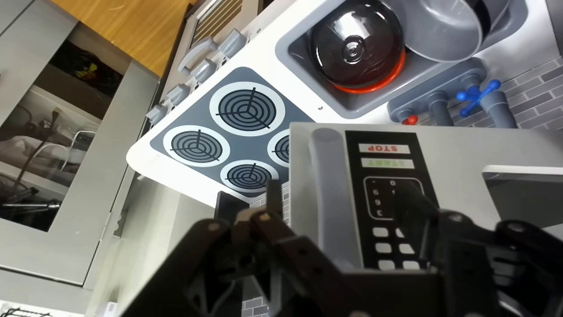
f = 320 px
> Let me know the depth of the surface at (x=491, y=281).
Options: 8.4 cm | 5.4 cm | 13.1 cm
8.4 cm
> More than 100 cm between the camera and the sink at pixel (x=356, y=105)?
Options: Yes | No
No
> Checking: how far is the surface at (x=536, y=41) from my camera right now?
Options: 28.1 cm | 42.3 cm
42.3 cm
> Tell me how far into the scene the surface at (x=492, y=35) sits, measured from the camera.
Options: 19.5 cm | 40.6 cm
40.6 cm
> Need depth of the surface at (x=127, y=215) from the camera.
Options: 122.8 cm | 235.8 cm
122.8 cm
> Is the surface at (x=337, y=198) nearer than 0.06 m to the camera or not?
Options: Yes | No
No
